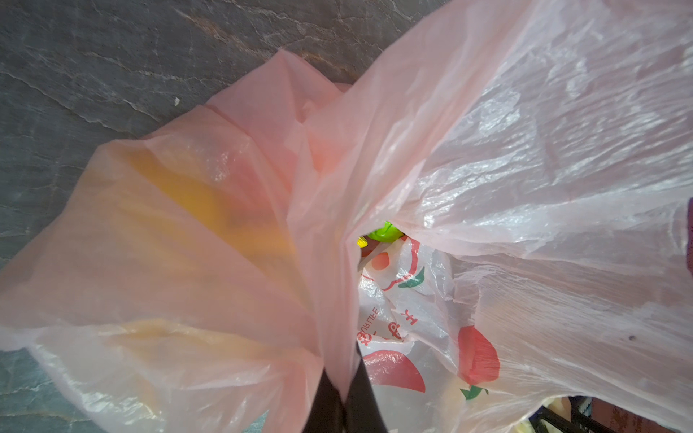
Depth-wise, of the spot at pixel x=533, y=186 and the spot at pixel x=114, y=92, the nearer is the spot at pixel x=533, y=186.
From the viewpoint of this photo, the spot at pixel x=225, y=68 is 208 millimeters away.
The camera sees the spot at pixel x=605, y=26 at a depth of 59 millimeters.
From the lens, the spot at pixel x=589, y=51 is about 63 millimeters away.
In camera coordinates, the spot at pixel x=622, y=217 has a depth of 82 millimeters.
Taking depth into account, the spot at pixel x=622, y=217 and the spot at pixel x=605, y=26 are 58 millimeters apart.
The straight-line distance between the spot at pixel x=114, y=92 and the spot at pixel x=346, y=334 is 226 millimeters.
